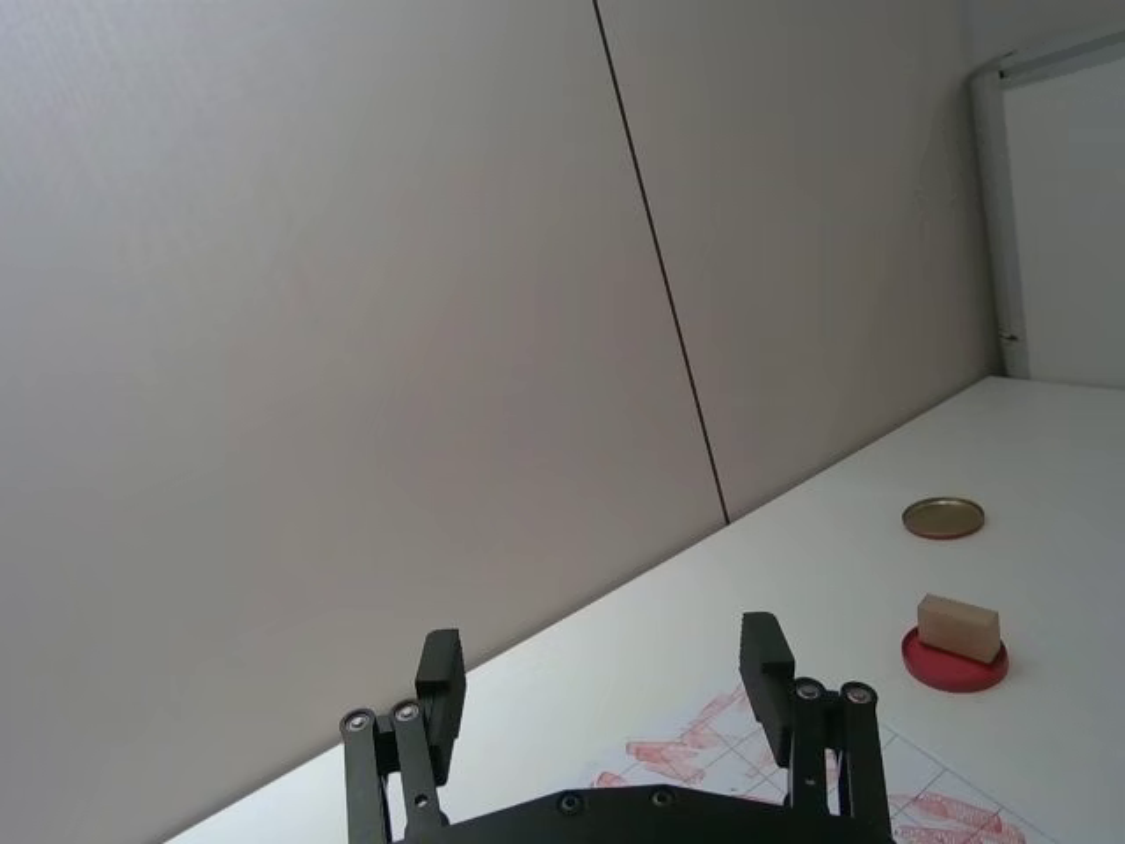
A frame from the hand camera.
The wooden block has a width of 0.032 m.
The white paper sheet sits 0.431 m from the camera.
